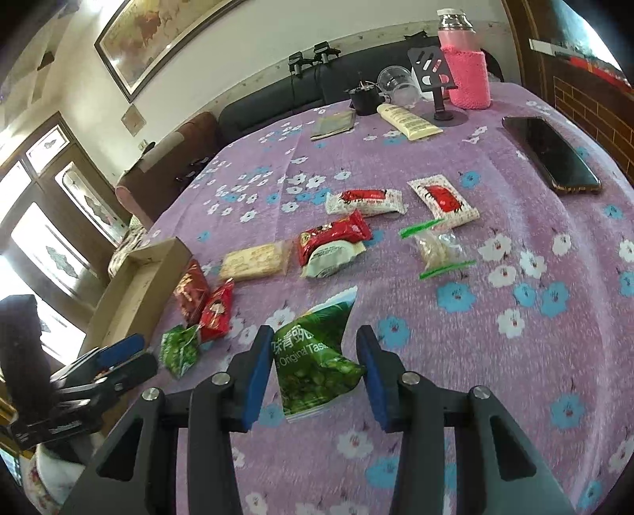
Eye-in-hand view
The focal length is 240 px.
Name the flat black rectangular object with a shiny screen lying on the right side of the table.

a smartphone

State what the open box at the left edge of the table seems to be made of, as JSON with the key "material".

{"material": "cardboard"}

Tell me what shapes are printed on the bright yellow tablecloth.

The tablecloth is purple, with flowers printed on it.

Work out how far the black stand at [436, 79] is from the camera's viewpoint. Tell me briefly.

That's 25.1 centimeters.

